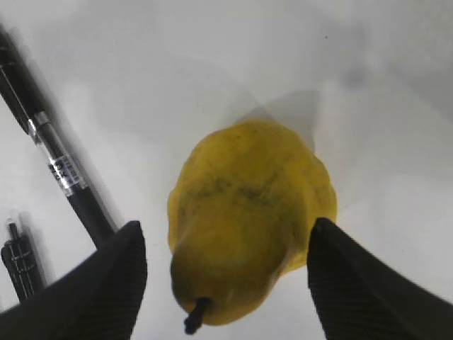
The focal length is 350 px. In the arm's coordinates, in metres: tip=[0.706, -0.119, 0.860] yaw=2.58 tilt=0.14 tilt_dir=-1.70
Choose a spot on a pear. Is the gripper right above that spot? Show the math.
Pear: at (251, 213)
Spot straight below the gripper: (224, 229)
Gap right in the picture ≈ 0.009 m
Gap up in the picture ≈ 0.008 m
Picture right, in the arm's axes = (cos(yaw), sin(yaw)) = (cos(2.58), sin(2.58)) = (-0.846, 0.533)
Picture up, in the arm's axes = (-sin(yaw), cos(yaw)) = (-0.533, -0.846)
Move = gap right × picture right + gap up × picture up = 0.009 × (-0.846, 0.533) + 0.008 × (-0.533, -0.846) = (-0.012, -0.002) m
Goal = tip + move = (0.706, -0.119) + (-0.012, -0.002) = (0.694, -0.121) m
Length of the move = √((-0.012)² + (-0.002)²) = 0.012 m
Lined up (within 0.02 m)? 0.012 < 0.02, so yes
